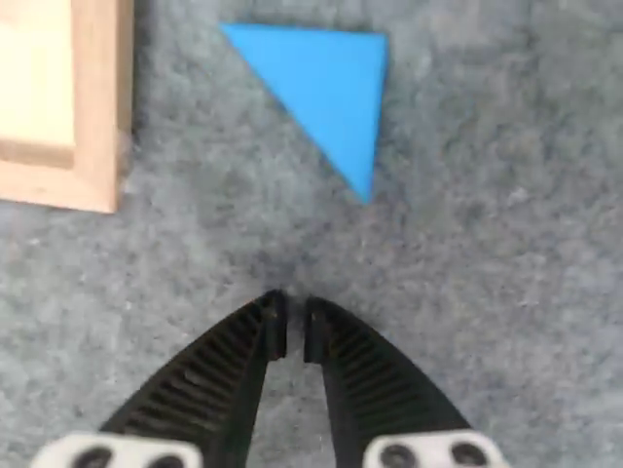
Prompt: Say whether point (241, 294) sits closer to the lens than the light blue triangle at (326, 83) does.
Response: no

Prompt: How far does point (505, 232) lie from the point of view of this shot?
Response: 112 mm

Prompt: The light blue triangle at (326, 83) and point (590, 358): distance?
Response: 106 mm

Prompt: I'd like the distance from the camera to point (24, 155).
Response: 97 mm

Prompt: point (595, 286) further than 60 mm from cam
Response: yes

